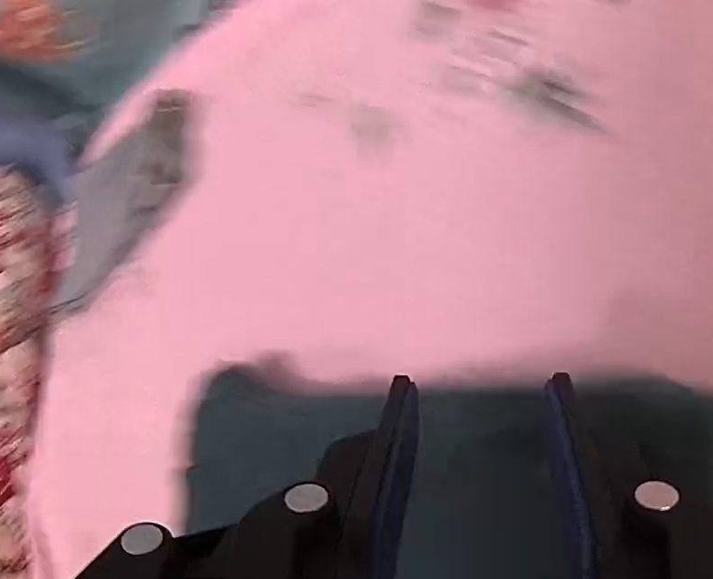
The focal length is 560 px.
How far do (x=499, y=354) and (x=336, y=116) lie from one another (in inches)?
8.26

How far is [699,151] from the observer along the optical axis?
18.3cm

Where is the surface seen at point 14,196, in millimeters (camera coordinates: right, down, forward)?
(-489, -116, 670)

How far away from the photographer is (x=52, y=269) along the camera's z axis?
70.6 centimetres

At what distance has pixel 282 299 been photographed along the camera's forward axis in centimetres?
32.8

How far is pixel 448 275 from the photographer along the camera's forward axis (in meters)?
0.249

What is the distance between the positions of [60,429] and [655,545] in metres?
0.613

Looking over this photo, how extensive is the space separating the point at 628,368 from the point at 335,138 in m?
0.239

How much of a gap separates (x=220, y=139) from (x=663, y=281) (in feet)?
1.275

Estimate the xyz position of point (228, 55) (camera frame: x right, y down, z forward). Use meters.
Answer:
(-0.139, -0.229, 0.520)

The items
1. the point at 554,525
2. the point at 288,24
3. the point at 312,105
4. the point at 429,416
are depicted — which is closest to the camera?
the point at 554,525

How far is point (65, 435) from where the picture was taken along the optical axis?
1.710 ft

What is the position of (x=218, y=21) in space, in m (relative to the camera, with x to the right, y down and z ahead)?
(-0.161, -0.279, 0.539)

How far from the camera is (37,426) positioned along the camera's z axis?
0.599m

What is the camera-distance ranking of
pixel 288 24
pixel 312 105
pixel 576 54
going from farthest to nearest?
1. pixel 288 24
2. pixel 312 105
3. pixel 576 54

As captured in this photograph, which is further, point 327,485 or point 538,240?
point 538,240

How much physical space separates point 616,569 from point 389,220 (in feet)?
0.777

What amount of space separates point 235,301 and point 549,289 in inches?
8.58

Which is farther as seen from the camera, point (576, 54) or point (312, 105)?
point (312, 105)

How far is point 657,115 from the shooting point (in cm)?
20.1

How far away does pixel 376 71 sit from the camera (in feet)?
1.130

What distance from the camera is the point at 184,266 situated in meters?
0.434

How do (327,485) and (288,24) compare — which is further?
(288,24)
